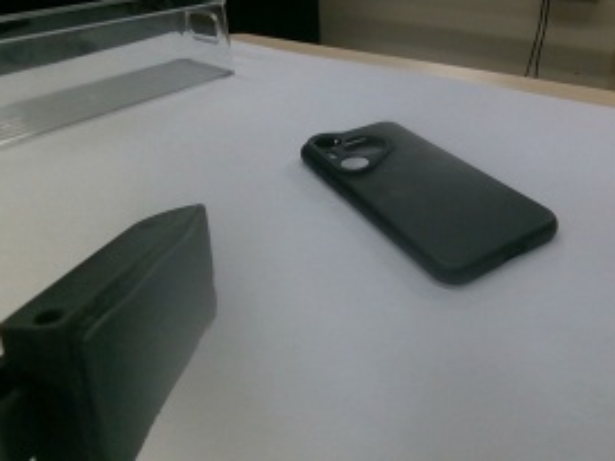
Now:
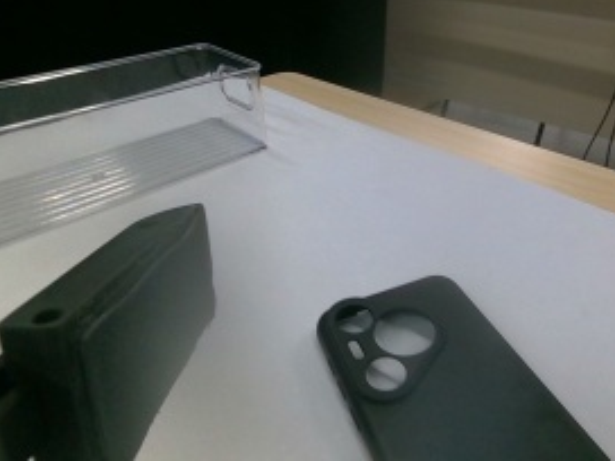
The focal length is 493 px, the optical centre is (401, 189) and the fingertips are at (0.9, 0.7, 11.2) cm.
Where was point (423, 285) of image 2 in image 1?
[378, 127]
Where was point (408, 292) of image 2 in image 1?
[367, 130]
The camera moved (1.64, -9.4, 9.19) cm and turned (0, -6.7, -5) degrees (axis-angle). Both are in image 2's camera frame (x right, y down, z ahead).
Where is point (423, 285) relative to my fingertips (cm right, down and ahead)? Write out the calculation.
Same point in image 1: (378, 127)
Lens distortion: small
Corrected for the turn = (378, 127) rotated by (0, 6.7, 5) degrees = (441, 128)
Parallax in y = 128 − 285 = -157 px
Pixels from centre = 128 − 189 = -61 px
Depth = (focal length × move down − pixels from centre × move ahead) ÷ parallax = (493 × (-9.4) − (-61) × 9.19) ÷ (-157) = (-4634.2 − (-560.59)) ÷ (-157) = -4073.61 ÷ (-157) = 25.9 cm
Right of the camera = (x − centre x) × depth ÷ focal length = (423 − 401) × 25.9 ÷ 493 = 1.2 cm
Down from the camera = (y − centre y) × depth ÷ focal length = (285 − 189) × 25.9 ÷ 493 = 5.0 cm
From the fingertips = (right, down, depth) − fingertips = (1.2, 5.0, 25.9) − (0.9, 0.7, 11.2) = (0.3, 4.3, 14.7) cm
Between the fingers? no
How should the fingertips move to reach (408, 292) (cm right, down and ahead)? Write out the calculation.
Same point in image 1: (367, 130)
Lens distortion: small
Corrected for the turn = (367, 130) rotated by (0, 6.7, 5) degrees = (430, 130)
Parallax in y = 130 − 292 = -162 px
Pixels from centre = 130 − 189 = -59 px
Depth = (focal length × move down − pixels from centre × move ahead) ÷ parallax = (493 × (-9.4) − (-59) × 9.19) ÷ (-162) = (-4634.2 − (-542.21)) ÷ (-162) = -4091.99 ÷ (-162) = 25.3 cm
Right of the camera = (x − centre x) × depth ÷ focal length = (408 − 401) × 25.3 ÷ 493 = 0.4 cm
Down from the camera = (y − centre y) × depth ÷ focal length = (292 − 189) × 25.3 ÷ 493 = 5.3 cm
From the fingertips = (right, down, depth) − fingertips = (0.4, 5.3, 25.3) − (0.9, 0.7, 11.2) = (-0.5, 4.6, 14.1) cm
Between the fingers? no
